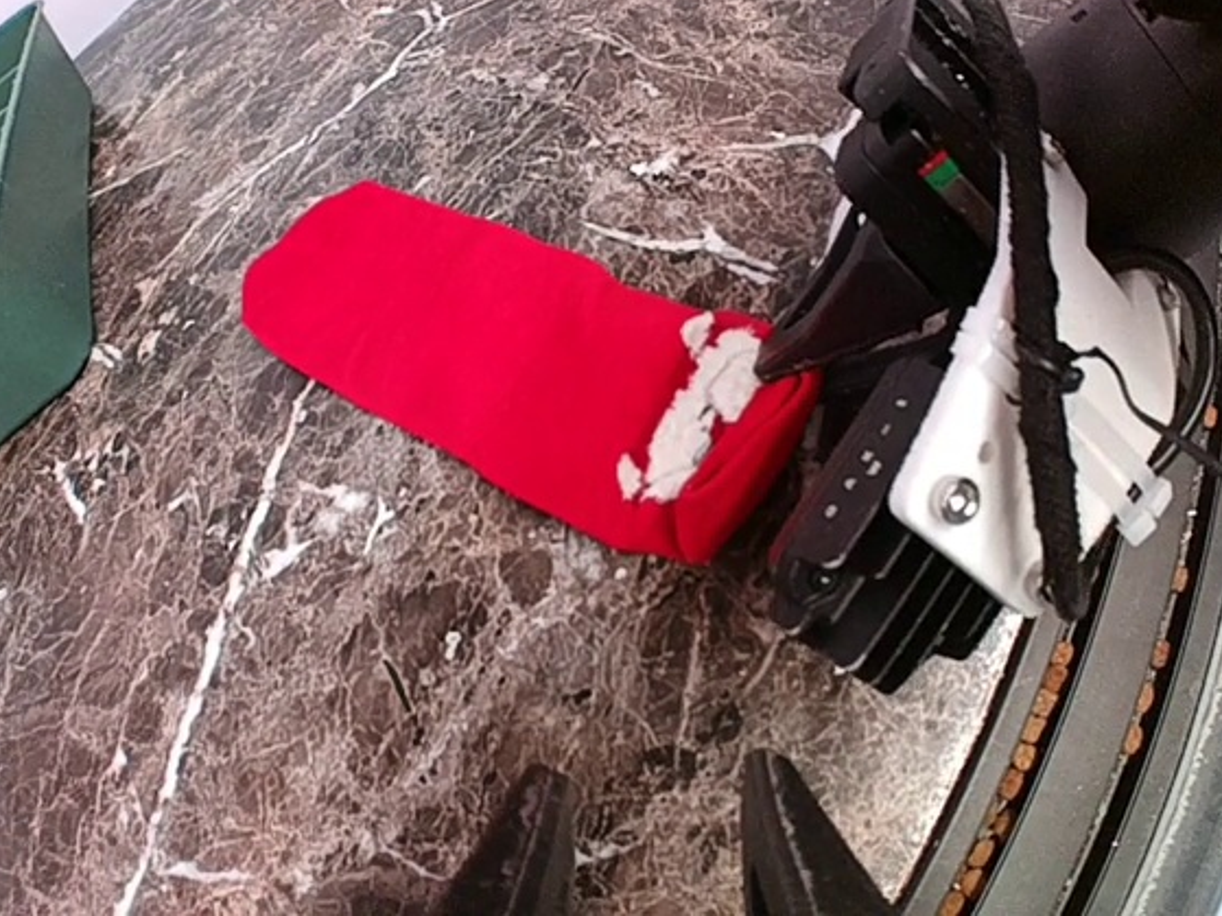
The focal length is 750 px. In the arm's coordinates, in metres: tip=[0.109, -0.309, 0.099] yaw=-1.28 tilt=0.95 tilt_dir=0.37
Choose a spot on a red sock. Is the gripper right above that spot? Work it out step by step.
Red sock: at (466, 331)
Spot straight below the gripper: (696, 787)
Offset right in the picture ≈ -0.068 m
Offset up in the picture ≈ 0.137 m
Picture right, in the arm's axes = (cos(yaw), sin(yaw)) = (cos(-1.28), sin(-1.28)) = (0.287, -0.958)
Picture up, in the arm's axes = (-sin(yaw), cos(yaw)) = (0.958, 0.287)
Move = offset right × picture right + offset up × picture up = -0.068 × (0.287, -0.958) + 0.137 × (0.958, 0.287) = (0.112, 0.104) m
New position = tip + move = (0.109, -0.309) + (0.112, 0.104) = (0.221, -0.205) m
Length of the move = √(0.112² + 0.104²) = 0.153 m
Lined up (within 0.02 m)? 0.153 ≥ 0.02, so no
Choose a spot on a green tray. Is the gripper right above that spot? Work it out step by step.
Green tray: at (25, 97)
Spot straight below the gripper: (696, 787)
Offset right in the picture ≈ -0.306 m
Offset up in the picture ≈ 0.263 m
Picture right, in the arm's axes = (cos(yaw), sin(yaw)) = (cos(-1.28), sin(-1.28)) = (0.287, -0.958)
Picture up, in the arm's axes = (-sin(yaw), cos(yaw)) = (0.958, 0.287)
Move = offset right × picture right + offset up × picture up = -0.306 × (0.287, -0.958) + 0.263 × (0.958, 0.287) = (0.164, 0.369) m
New position = tip + move = (0.109, -0.309) + (0.164, 0.369) = (0.273, 0.060) m
Length of the move = √(0.164² + 0.369²) = 0.404 m
Lined up (within 0.02 m)? 0.404 ≥ 0.02, so no
